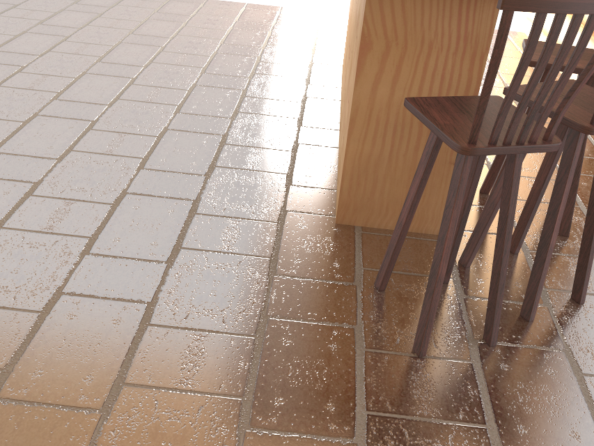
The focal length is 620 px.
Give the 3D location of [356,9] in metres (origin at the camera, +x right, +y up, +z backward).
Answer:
(0.33, 1.20, -3.47)

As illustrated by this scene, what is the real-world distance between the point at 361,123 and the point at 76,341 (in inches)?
58.8

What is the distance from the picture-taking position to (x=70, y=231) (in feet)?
9.25

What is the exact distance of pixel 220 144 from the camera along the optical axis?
371 cm

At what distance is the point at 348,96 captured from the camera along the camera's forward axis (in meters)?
3.18

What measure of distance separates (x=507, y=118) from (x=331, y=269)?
3.34 ft

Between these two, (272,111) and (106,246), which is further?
(272,111)

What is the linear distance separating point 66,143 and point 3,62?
5.05ft

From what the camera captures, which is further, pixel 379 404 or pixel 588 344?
pixel 588 344

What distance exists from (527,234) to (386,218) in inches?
29.1

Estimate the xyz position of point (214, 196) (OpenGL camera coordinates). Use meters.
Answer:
(-0.42, 0.13, -3.19)

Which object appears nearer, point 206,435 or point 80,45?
point 206,435

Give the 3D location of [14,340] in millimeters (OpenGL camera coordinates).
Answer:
(-1009, -419, -2212)

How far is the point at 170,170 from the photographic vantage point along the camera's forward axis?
11.1 ft

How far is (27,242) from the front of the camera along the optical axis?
2.72 metres

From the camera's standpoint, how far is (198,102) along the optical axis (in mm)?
4258

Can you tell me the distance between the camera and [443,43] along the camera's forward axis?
8.40 feet

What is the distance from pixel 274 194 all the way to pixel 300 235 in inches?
16.1

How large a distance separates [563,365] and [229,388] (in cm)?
126

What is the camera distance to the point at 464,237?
3047 mm

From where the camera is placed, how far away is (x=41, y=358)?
215 centimetres

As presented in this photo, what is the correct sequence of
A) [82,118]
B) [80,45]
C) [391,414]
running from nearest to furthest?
[391,414], [82,118], [80,45]

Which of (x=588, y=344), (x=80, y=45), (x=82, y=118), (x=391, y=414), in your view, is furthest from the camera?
(x=80, y=45)
